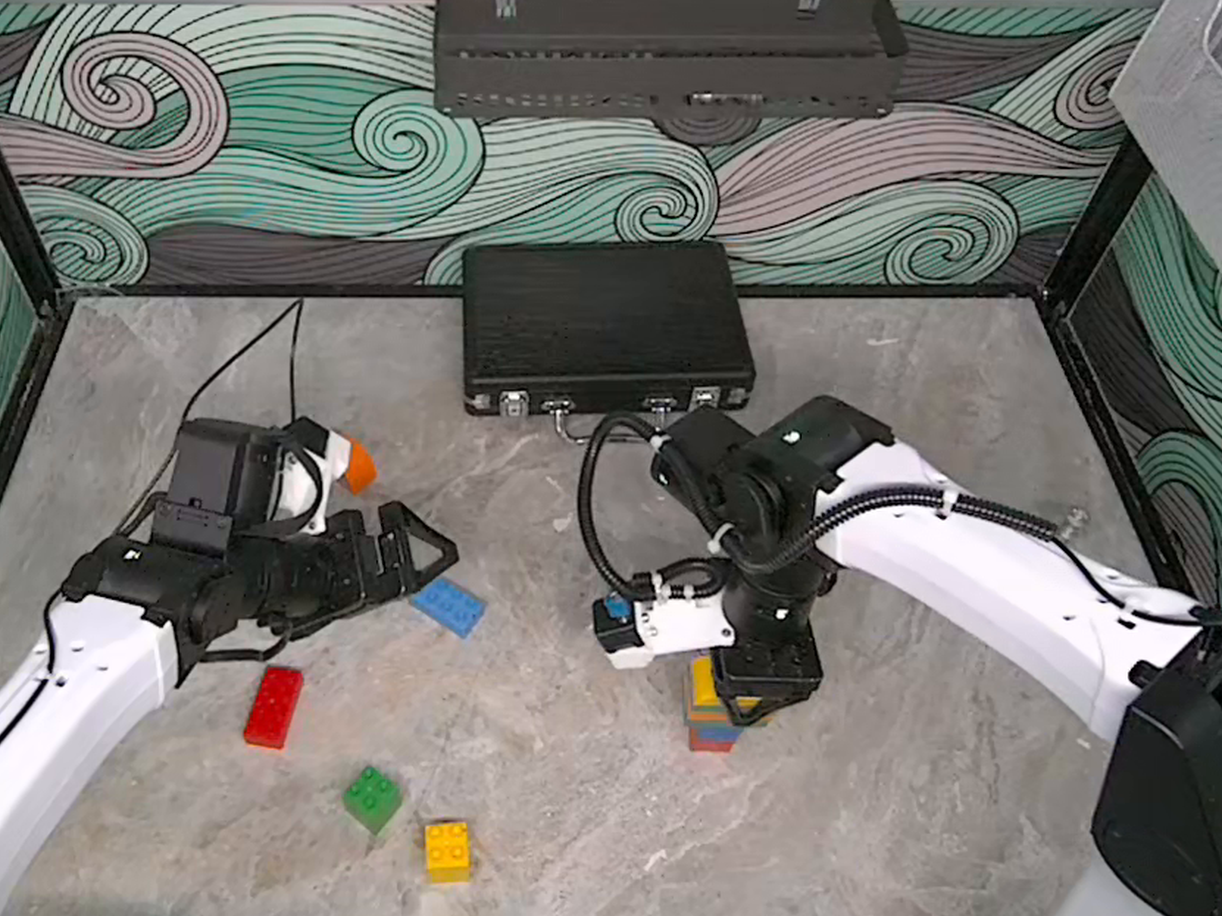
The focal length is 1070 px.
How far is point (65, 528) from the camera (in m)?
1.03
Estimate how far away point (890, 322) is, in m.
1.22
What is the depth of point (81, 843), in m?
0.85
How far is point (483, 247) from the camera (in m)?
1.22
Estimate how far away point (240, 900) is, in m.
0.82
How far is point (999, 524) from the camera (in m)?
0.54
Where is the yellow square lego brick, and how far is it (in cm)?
(447, 847), 80.7 cm
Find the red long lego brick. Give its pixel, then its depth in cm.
(280, 690), 90.9 cm
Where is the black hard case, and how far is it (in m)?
(541, 325), 1.126 m
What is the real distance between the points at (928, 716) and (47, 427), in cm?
89.6
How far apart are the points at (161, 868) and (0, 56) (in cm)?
76.7
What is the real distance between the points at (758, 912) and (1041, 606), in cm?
44.1
